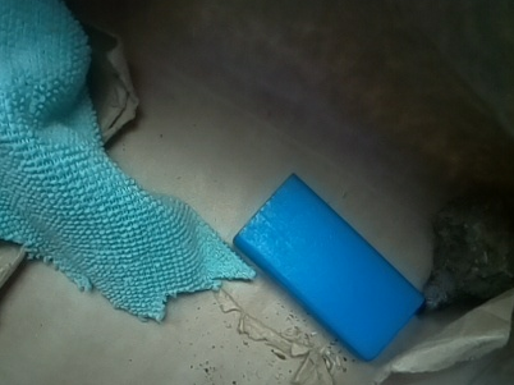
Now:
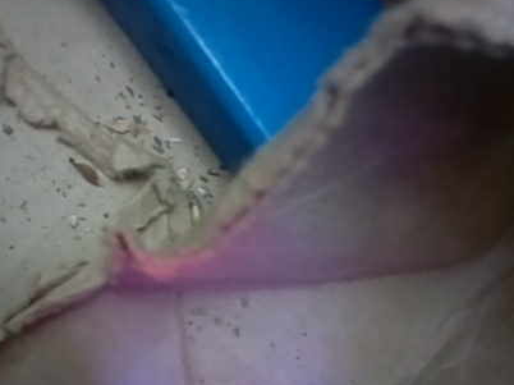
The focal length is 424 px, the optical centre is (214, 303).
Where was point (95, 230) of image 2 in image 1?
[286, 378]
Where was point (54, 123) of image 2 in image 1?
[264, 338]
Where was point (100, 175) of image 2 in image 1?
[285, 356]
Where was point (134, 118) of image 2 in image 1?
[295, 327]
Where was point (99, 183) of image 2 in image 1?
[285, 358]
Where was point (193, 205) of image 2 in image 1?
[326, 359]
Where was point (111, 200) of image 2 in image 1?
[291, 364]
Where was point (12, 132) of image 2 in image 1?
[247, 344]
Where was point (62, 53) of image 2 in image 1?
[261, 306]
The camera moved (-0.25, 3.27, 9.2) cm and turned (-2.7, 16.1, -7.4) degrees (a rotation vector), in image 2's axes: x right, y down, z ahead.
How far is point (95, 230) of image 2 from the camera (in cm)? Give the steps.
Match in image 1: (286, 378)
Lens distortion: small
Without the rotation = (286, 378) rotated by (2.7, -16.1, 7.4) degrees = (157, 358)
Shift in y = 358 − 230 = 128 px
Pixels from centre = 358 − 303 = 55 px
Depth = (focal length × move down − pixels from centre × move ahead) / shift = (424 × 3.27 − 55 × 9.2) / 128 = (1386.48 − 506) / 128 = 880.48 / 128 = 6.9 cm
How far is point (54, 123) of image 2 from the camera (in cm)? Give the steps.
Match in image 1: (264, 338)
Lens distortion: small
Without the rotation = (264, 338) rotated by (2.7, -16.1, 7.4) degrees = (141, 316)
Shift in y = 316 − 123 = 193 px
Pixels from centre = 316 − 303 = 13 px
Depth = (focal length × move down − pixels from centre × move ahead) / shift = (424 × 3.27 − 13 × 9.2) / 193 = (1386.48 − 119.6) / 193 = 1266.88 / 193 = 6.6 cm
